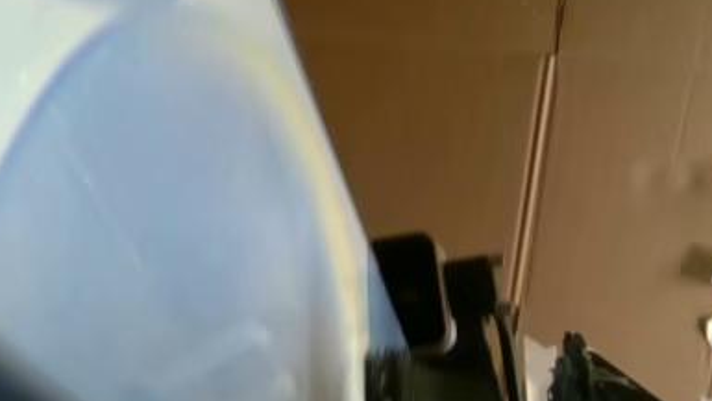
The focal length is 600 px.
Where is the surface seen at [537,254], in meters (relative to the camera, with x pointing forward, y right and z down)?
(0.896, 0.272, 0.080)

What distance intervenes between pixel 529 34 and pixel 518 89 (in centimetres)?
7.9

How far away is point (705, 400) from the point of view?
36.43 inches

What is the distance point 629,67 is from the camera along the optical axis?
2.664 ft

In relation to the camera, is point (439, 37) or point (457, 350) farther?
point (439, 37)

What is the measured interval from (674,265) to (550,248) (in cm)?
18.5

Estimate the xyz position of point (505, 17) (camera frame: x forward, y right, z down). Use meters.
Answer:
(0.817, 0.210, -0.256)

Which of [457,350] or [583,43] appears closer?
[457,350]

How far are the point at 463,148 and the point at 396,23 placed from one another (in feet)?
0.67

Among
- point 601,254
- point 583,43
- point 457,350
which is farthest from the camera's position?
point 601,254

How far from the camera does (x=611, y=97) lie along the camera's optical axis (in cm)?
82.5

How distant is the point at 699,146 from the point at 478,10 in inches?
14.66

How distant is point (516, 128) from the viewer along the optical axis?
853 millimetres

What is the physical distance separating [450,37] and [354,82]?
151 millimetres

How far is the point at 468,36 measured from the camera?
0.83 m

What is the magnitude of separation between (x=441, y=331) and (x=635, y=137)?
0.73m

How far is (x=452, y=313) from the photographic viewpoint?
0.22 metres

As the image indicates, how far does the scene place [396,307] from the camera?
0.22m

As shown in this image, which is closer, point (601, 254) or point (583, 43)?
point (583, 43)

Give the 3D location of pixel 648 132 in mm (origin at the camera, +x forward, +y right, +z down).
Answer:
(831, 417, -97)

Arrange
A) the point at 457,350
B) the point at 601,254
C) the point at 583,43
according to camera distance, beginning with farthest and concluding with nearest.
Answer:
the point at 601,254 → the point at 583,43 → the point at 457,350

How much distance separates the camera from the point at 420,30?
83.4cm

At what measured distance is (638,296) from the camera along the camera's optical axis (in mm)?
895
